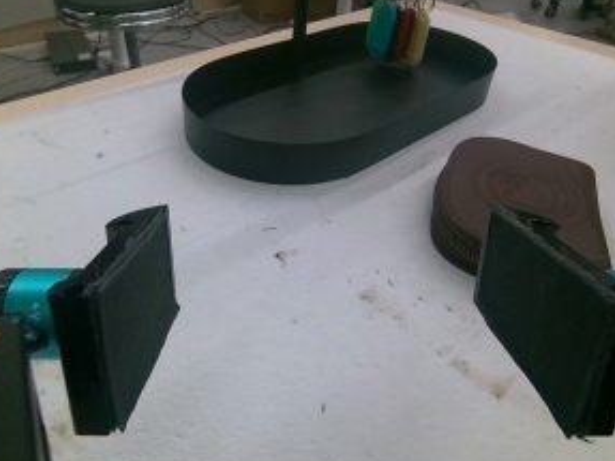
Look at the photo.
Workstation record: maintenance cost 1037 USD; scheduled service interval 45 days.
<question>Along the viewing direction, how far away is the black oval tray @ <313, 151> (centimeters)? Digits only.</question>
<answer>28.4</answer>
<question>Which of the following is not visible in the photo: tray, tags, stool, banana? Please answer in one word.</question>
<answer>Banana</answer>
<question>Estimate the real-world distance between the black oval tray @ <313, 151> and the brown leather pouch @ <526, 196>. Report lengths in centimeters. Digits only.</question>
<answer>12.1</answer>
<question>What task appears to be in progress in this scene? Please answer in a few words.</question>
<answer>Possibly manipulating objects on a table</answer>
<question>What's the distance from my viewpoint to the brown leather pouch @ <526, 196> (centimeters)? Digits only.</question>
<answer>25.7</answer>
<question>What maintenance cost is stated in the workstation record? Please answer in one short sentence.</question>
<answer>The stated maintenance cost is 1037 USD.</answer>
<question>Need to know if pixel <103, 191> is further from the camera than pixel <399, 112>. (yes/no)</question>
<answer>no</answer>
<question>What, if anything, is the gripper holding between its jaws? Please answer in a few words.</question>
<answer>Nothing; the jaws are empty</answer>
